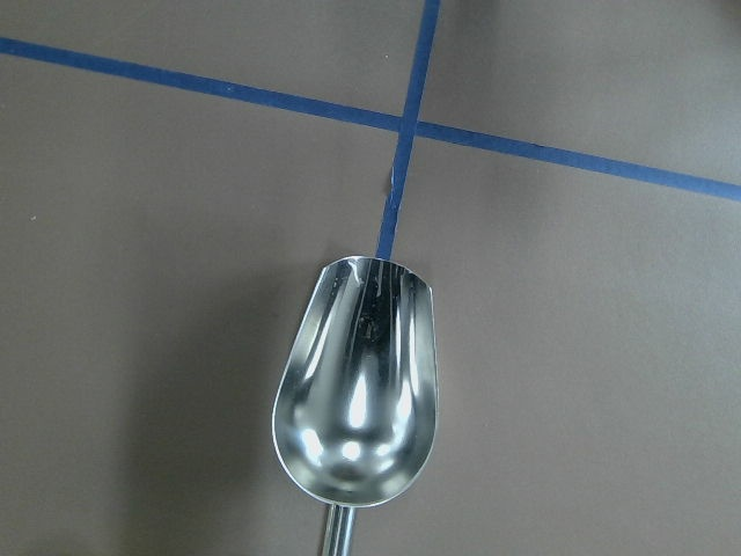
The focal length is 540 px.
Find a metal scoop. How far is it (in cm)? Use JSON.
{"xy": [356, 402], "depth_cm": 32.3}
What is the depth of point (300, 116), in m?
0.35
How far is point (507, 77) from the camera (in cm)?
35.4
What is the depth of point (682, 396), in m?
0.36
